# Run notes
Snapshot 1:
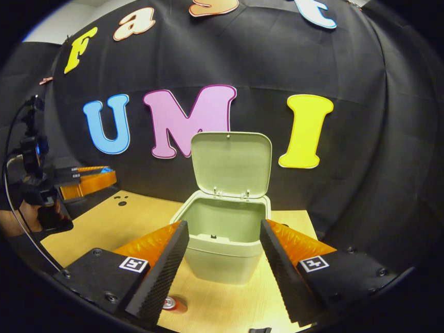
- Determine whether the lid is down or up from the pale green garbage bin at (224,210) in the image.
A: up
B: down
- A: up
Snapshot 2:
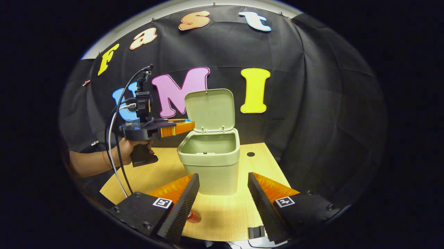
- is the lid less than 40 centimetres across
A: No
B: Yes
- B: Yes
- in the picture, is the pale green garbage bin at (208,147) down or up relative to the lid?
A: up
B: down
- B: down
